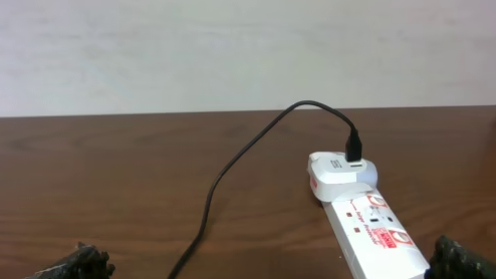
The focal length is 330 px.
Q1. If this photo were rotated 90 degrees clockwise, would the socket @ (373,242) end up nearer the bottom or top?
[A] bottom
[B] top
A1. A

Q2. Does a leftward nudge carry the socket @ (373,242) away from the centre or toward the centre of the image?
[A] toward the centre
[B] away from the centre
A2. A

Q3. A scan reads the image's pixels row by row starting from the bottom. Which does it reach first, the white adapter @ (337,171) or the socket @ (373,242)?
[A] the socket
[B] the white adapter
A3. A

